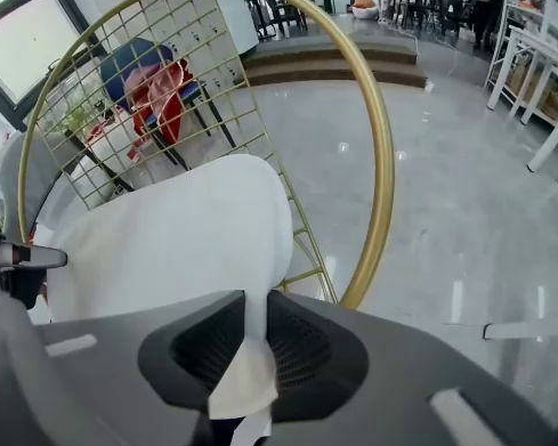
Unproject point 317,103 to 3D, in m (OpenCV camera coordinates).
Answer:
(0.288, -0.825, 1.038)

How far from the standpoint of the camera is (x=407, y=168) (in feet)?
2.243

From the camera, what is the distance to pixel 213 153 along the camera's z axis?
0.986 metres

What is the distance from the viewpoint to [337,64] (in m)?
1.138

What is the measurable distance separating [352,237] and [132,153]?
1369 millimetres

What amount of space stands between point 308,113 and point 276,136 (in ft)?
0.966

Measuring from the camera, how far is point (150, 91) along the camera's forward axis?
0.540 m

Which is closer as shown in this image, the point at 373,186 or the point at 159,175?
the point at 373,186

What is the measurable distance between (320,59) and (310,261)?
1815 millimetres

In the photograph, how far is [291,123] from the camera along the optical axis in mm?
976

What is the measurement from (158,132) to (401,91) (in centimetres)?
164.2

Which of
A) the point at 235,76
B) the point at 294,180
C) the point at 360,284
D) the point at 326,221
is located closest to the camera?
the point at 360,284

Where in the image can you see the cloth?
(168,242)

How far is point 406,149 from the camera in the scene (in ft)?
2.394

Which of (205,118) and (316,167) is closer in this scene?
(316,167)

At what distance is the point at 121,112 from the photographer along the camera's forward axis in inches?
29.34

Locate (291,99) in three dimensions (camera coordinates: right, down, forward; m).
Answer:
(0.114, -0.924, 1.123)

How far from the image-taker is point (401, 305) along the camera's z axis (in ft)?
1.570
